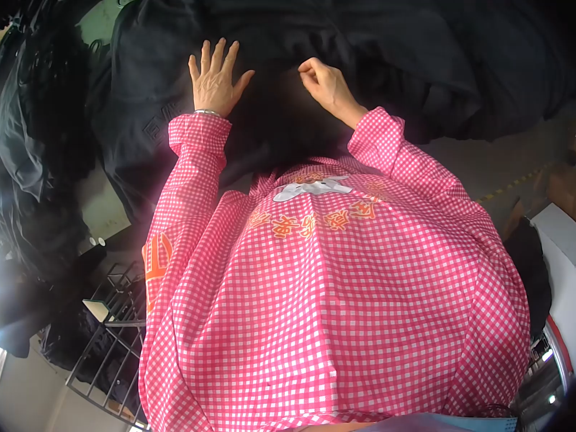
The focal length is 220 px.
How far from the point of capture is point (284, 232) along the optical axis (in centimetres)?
20.9

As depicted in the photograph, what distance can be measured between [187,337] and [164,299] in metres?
0.061

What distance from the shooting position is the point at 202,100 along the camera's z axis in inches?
12.85

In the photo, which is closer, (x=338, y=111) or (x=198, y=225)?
(x=198, y=225)

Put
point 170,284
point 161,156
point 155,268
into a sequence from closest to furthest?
point 170,284 < point 155,268 < point 161,156

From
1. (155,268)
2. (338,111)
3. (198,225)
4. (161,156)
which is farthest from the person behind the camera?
(161,156)

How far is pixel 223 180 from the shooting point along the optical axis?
0.510m

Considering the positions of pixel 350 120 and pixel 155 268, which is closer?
pixel 155 268

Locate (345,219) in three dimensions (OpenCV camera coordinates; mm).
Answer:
(52, 3, 196)

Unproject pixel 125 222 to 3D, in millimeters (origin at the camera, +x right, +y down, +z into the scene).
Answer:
(-549, 18, 604)

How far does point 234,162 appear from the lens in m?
0.482

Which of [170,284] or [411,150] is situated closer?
[170,284]

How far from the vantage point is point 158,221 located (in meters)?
0.293

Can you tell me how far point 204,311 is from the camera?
0.558 ft

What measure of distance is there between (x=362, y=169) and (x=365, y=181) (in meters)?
0.220

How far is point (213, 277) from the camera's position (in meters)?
0.203

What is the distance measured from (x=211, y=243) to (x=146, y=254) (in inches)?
4.13

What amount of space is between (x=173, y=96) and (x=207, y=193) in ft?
0.702

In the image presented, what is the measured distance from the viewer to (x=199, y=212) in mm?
299

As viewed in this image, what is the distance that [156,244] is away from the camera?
246 millimetres

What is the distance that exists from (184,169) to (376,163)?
0.297 metres

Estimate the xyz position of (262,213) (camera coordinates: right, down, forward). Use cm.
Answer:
(-2.7, -0.3, 23.6)

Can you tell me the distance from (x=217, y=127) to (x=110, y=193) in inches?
21.51
